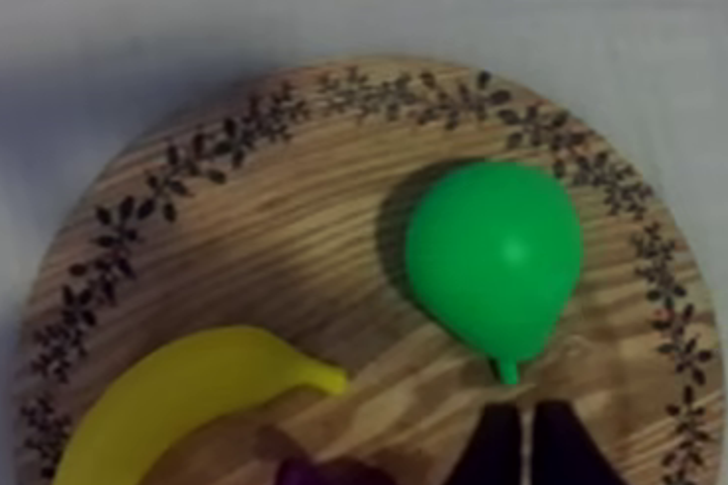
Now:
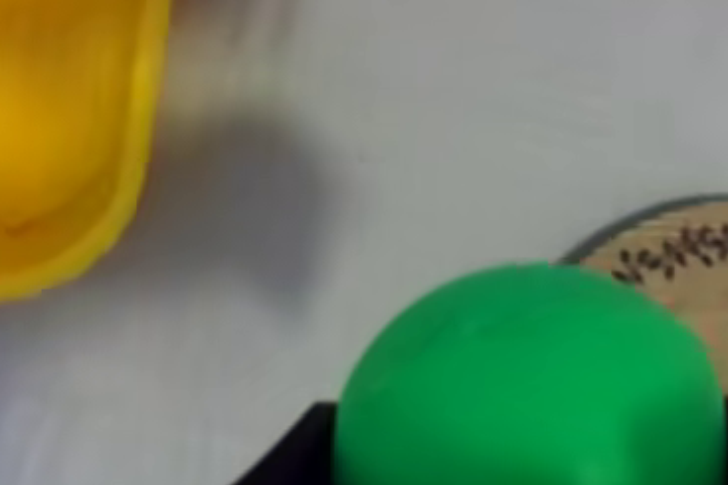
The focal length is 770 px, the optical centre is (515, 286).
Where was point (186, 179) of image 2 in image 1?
out of view
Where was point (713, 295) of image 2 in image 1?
[246, 218]
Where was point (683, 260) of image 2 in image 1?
[183, 188]
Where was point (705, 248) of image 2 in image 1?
[207, 162]
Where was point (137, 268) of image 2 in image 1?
out of view
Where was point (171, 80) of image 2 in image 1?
out of view
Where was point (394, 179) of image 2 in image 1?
out of view
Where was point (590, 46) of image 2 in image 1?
out of view
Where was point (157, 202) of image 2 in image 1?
out of view
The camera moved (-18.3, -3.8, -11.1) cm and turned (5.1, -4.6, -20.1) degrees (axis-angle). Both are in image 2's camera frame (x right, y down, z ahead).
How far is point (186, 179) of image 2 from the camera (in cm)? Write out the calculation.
Match in image 1: out of view, so can't triangulate
Depth by eye ~ 35.8 cm
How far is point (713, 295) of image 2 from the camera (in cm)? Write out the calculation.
Match in image 1: (246, 218)
Lens distortion: too large to triangulate
Depth by eye ~ 41.8 cm
